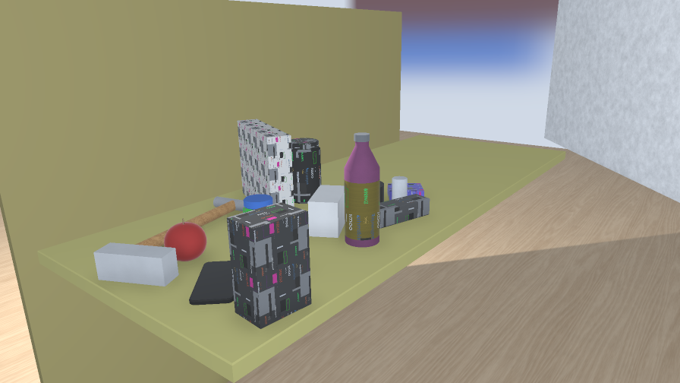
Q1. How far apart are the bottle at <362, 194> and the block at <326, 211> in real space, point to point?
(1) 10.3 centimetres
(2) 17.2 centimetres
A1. (1) 10.3 centimetres

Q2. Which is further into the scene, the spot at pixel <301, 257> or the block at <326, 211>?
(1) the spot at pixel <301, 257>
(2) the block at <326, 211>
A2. (2) the block at <326, 211>

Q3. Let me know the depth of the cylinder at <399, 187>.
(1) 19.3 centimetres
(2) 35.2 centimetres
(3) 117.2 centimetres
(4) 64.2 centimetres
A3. (3) 117.2 centimetres

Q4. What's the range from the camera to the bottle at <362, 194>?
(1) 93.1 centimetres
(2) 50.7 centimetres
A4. (1) 93.1 centimetres

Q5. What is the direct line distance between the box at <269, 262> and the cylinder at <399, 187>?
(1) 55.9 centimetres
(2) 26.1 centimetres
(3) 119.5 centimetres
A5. (1) 55.9 centimetres

